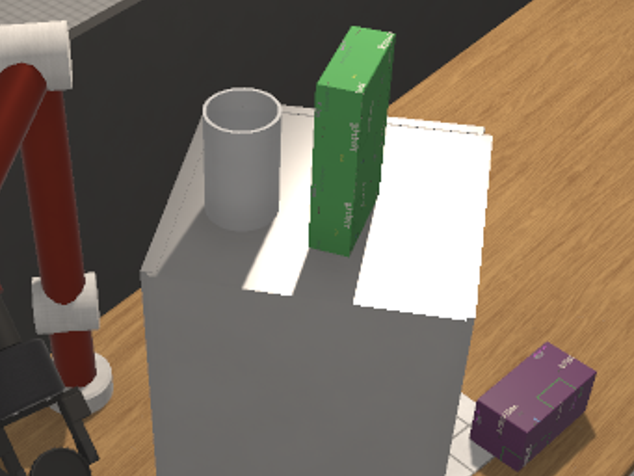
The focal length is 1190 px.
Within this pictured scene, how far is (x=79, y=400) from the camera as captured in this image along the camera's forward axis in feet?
3.610

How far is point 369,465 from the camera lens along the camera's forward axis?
114.0cm

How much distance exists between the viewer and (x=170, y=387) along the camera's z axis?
1115mm

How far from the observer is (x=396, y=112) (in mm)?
1999

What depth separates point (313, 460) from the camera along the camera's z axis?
1.149 meters

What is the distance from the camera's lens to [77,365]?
1436 mm

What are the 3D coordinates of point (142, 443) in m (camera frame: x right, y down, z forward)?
(-0.213, 0.252, 1.444)

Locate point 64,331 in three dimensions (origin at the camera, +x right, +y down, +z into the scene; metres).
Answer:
(-0.300, 0.111, 1.396)

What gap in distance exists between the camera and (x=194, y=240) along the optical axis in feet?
3.482

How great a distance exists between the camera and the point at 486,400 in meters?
1.426

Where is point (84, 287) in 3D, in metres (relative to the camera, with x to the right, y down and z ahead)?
(-0.271, 0.057, 1.376)

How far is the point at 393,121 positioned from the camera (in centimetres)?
121.0
